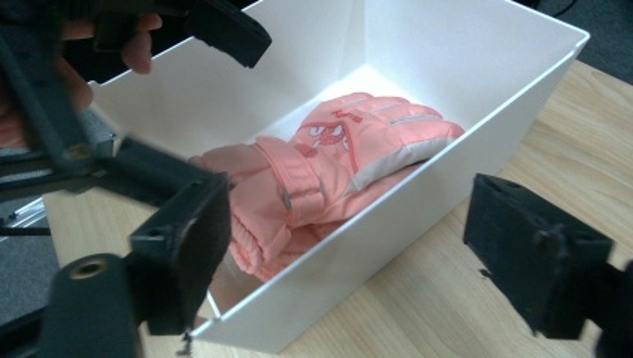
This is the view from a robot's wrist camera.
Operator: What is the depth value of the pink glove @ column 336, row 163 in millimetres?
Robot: 217 millimeters
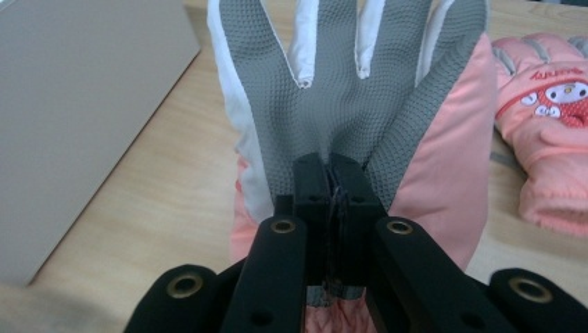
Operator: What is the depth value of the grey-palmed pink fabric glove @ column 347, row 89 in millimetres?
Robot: 138 millimeters
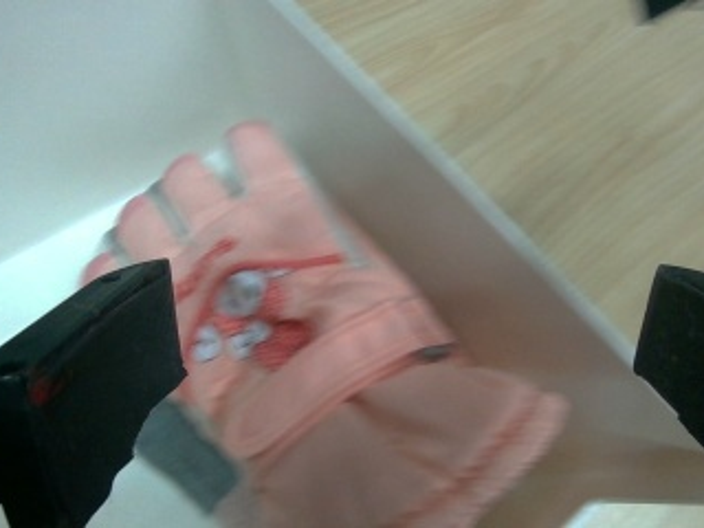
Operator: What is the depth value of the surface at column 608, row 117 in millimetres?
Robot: 369 millimeters
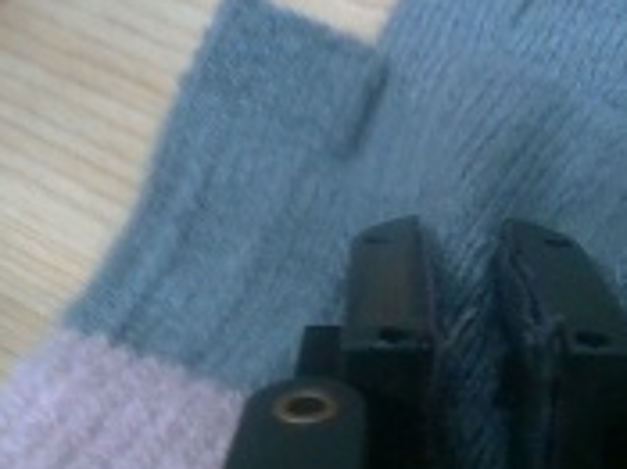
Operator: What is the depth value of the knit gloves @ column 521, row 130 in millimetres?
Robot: 116 millimeters
